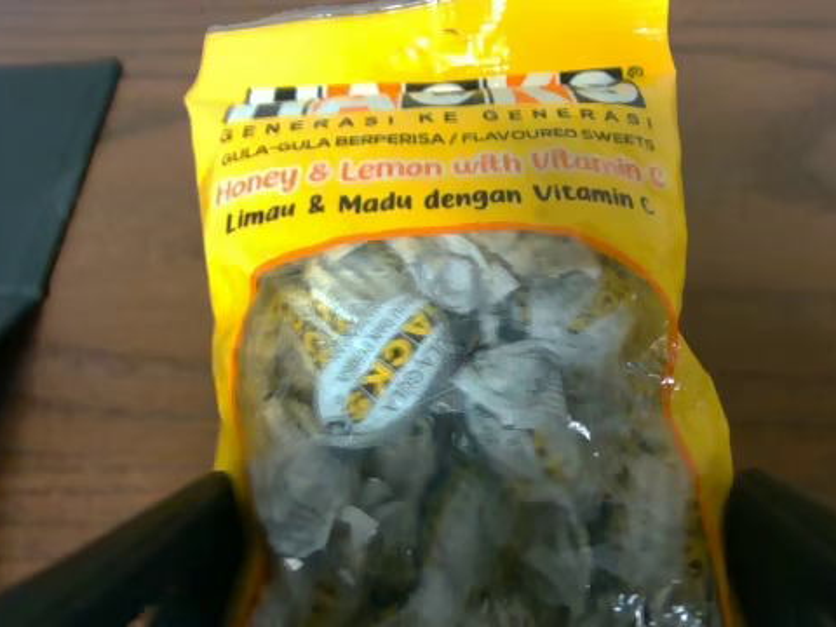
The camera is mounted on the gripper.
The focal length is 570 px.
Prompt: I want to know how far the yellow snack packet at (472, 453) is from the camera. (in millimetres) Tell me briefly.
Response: The camera is 87 millimetres from the yellow snack packet at (472, 453).

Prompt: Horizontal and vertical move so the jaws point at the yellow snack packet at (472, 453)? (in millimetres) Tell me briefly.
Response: It needs 0 millimetres to the right and 15 millimetres up.

